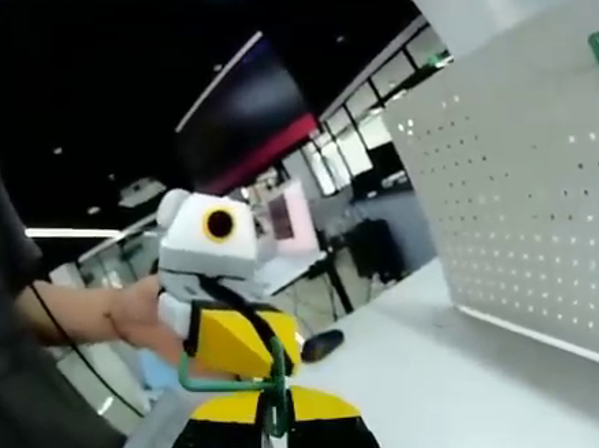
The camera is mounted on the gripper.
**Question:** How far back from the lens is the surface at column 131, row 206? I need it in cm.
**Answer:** 496.1 centimeters

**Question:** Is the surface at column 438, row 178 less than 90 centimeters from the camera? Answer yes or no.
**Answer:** yes

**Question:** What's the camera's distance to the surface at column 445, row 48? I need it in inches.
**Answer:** 109.4 inches

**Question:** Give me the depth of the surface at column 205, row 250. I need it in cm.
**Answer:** 20.4 centimeters

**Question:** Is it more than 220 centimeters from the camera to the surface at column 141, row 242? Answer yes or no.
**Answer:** yes

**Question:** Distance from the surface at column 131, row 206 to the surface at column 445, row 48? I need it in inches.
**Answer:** 228.3 inches

